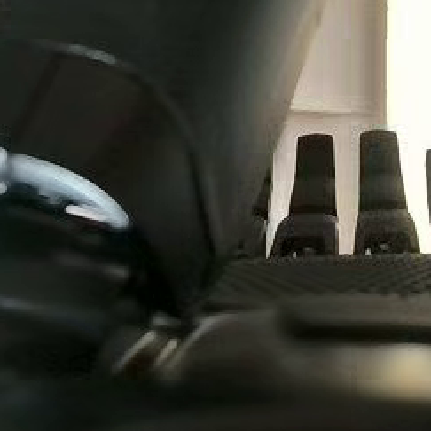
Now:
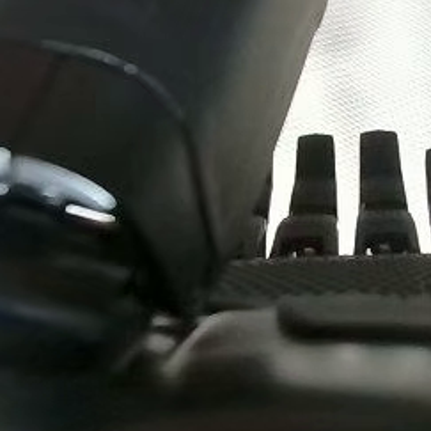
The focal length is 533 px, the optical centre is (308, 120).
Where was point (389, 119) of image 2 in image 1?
hidden
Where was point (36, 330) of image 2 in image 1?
on the gripper
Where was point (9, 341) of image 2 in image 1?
on the gripper
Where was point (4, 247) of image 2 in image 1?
on the gripper
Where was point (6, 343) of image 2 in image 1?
on the gripper
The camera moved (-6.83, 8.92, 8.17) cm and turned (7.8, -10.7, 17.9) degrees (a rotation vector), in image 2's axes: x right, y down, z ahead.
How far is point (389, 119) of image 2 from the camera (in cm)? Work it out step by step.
In image 1: hidden, so can't triangulate
Estimated depth ≈ 36.9 cm
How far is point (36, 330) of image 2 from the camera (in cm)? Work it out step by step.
In image 1: it moves with the camera, so can't triangulate
Estimated depth ≈ 5.1 cm
